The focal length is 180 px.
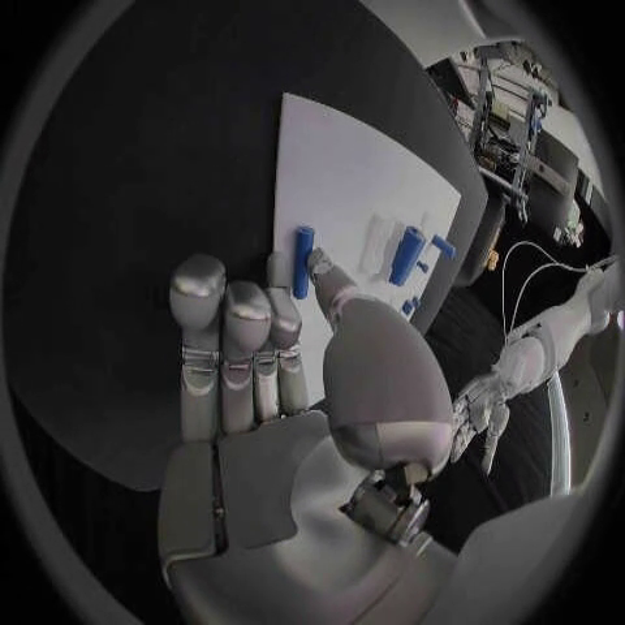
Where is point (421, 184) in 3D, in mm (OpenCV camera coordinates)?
(149, -133, 176)

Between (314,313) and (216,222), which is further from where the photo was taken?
(314,313)

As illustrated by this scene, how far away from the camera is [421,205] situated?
19.5 cm

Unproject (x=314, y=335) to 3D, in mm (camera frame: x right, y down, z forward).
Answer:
(9, 24, 223)

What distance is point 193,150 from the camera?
0.07 meters

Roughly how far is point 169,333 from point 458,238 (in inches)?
24.76

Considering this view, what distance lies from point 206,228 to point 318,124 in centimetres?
10.0

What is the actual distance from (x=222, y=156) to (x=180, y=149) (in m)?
0.03

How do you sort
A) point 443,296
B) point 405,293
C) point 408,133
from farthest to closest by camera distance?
point 443,296 → point 405,293 → point 408,133

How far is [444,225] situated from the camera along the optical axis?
0.27m

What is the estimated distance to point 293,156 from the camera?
4.11 inches

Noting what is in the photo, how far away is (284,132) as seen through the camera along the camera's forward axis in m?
0.09

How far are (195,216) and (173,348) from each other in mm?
102

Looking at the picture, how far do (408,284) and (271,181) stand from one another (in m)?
0.28

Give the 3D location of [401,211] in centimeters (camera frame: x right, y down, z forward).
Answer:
(11.7, -9.9, 18.4)

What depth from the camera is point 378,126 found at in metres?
0.12

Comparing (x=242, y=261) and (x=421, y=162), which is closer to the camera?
(x=242, y=261)

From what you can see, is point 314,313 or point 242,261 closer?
point 242,261

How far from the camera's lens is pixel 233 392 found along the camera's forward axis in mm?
86

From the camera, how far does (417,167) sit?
0.519 ft

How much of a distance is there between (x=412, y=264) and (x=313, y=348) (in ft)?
0.51

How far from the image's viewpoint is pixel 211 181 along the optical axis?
0.300ft

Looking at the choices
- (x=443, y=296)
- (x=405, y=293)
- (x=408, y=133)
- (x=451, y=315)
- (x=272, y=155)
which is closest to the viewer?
(x=272, y=155)
